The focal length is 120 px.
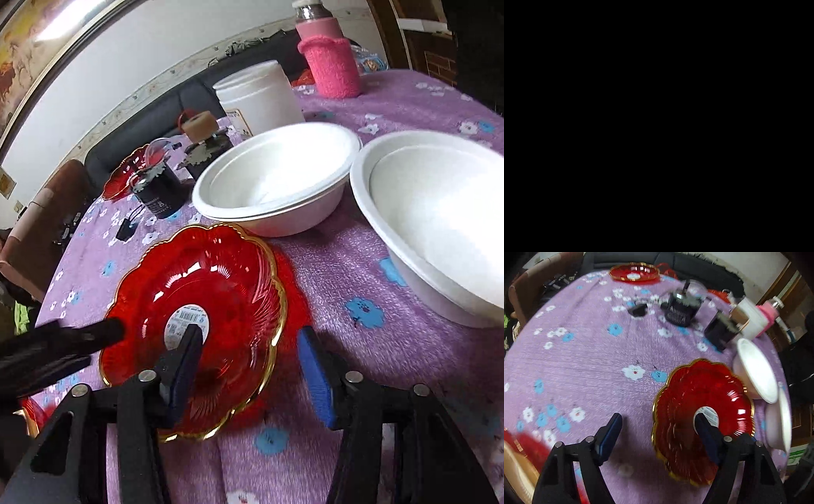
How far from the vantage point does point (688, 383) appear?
148 mm

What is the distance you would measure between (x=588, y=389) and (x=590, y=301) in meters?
0.208

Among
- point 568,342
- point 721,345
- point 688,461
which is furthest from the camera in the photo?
point 721,345

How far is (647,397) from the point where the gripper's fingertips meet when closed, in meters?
0.025

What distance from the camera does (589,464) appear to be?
48mm

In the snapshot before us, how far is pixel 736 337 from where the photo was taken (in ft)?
0.731

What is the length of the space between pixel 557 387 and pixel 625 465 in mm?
131

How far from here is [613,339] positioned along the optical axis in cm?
16.4

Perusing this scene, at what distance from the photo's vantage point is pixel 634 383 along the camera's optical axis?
0.481ft

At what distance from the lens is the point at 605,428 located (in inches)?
3.27

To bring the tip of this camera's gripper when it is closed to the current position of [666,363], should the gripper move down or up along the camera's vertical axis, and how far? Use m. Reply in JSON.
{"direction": "up", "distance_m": 0.062}

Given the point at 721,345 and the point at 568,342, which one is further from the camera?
the point at 721,345

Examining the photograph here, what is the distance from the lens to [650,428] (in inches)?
5.16

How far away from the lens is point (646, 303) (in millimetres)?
216

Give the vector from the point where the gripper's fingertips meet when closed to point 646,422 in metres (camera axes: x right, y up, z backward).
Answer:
(-0.014, -0.012, -0.002)

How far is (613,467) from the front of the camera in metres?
0.103

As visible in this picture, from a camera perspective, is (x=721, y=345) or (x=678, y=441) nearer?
(x=678, y=441)

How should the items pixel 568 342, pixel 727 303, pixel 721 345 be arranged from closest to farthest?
pixel 568 342
pixel 721 345
pixel 727 303

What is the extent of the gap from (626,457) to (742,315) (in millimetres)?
276

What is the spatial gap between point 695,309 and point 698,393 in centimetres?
14.6

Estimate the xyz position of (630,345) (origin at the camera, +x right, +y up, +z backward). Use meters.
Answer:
(-0.042, 0.054, -0.167)

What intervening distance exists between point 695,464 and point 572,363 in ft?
0.692

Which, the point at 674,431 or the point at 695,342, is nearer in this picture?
the point at 674,431

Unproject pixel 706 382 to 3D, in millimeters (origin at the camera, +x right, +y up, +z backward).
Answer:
(67, 0, -158)

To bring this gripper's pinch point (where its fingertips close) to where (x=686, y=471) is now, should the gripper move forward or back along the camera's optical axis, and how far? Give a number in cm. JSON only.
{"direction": "back", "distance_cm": 2.8}

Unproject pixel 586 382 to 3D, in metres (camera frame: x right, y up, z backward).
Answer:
(-0.092, 0.001, -0.131)

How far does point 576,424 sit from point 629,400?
7.4 centimetres
